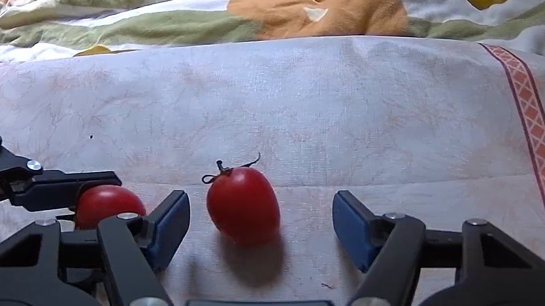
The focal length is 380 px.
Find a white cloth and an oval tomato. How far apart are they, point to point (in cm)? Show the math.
White cloth: at (354, 111), depth ≈ 20.5 cm
Oval tomato: at (244, 213), depth ≈ 15.2 cm
Difference across the image ≈ 7.3 cm
Depth difference = 20.5 − 15.2 = 5.3 cm
Distance = √(difference across the image² + depth difference²) = √(7.3² + 5.3²) = 9.0 cm
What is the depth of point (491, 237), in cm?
7.7
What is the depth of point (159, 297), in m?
0.060
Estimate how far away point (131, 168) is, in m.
0.202
